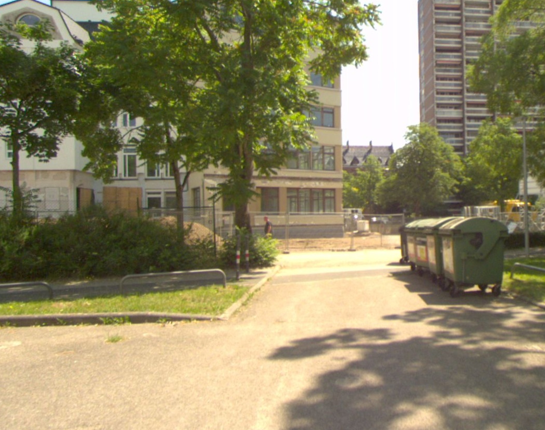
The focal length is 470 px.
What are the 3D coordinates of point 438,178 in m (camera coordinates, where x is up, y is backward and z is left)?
(4.08, -50.69, -19.06)

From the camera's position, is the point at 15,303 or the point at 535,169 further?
the point at 535,169

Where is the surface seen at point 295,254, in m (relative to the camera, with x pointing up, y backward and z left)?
(-1.93, -23.09, -1.42)

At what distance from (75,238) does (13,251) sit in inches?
52.4

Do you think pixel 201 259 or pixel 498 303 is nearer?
pixel 498 303

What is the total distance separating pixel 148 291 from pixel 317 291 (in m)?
3.77

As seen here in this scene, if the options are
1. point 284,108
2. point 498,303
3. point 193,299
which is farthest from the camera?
point 284,108

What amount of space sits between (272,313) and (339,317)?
1.26m

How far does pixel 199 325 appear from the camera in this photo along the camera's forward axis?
7240mm

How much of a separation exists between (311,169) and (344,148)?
13.5 feet

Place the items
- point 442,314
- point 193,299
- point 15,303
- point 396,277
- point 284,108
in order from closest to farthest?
1. point 442,314
2. point 193,299
3. point 15,303
4. point 396,277
5. point 284,108

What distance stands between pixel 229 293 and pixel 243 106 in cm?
456

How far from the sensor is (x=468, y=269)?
785 centimetres

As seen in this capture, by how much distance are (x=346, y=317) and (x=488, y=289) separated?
2.65 meters

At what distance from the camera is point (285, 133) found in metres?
12.2

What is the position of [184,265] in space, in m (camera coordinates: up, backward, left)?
(-1.47, -14.55, 2.32)

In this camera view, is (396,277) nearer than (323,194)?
Yes

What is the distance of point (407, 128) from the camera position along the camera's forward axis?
175 feet

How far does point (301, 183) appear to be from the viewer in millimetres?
44501

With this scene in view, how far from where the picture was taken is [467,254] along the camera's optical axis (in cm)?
783

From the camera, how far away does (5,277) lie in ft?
42.3

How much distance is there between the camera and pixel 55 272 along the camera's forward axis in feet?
42.8

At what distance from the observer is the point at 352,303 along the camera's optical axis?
29.1ft
